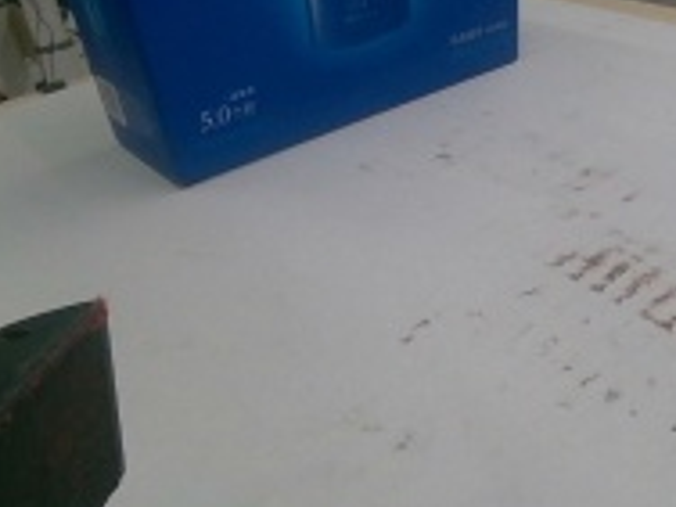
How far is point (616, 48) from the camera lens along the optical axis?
496 millimetres

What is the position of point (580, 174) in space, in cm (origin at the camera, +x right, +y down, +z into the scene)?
(11.6, -3.7, 36.5)

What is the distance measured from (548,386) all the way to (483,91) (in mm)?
264

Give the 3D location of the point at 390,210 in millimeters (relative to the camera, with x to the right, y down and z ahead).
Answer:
(25, -20, 364)

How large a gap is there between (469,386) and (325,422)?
0.160 ft

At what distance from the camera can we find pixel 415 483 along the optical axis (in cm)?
22.6

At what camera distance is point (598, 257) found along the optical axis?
0.998 feet

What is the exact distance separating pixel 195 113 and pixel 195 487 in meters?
0.22

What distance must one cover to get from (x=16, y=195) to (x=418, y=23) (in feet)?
0.81

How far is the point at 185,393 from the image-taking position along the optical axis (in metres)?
0.28

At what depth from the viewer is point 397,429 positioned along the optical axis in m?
0.24

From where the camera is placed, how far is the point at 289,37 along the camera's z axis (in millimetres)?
417

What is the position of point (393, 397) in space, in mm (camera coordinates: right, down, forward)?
(19, 48, 258)

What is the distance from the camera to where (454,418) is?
0.24 metres

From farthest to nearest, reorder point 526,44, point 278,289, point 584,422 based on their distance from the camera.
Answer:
point 526,44, point 278,289, point 584,422

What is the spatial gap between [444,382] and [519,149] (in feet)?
0.58

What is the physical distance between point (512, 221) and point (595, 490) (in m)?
0.15

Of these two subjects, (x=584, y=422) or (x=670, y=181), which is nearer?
(x=584, y=422)

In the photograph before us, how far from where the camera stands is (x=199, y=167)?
0.42 m

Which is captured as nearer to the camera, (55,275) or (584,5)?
(55,275)

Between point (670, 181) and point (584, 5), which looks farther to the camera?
point (584, 5)

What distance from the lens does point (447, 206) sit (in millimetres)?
360

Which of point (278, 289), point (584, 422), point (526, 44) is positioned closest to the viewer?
point (584, 422)
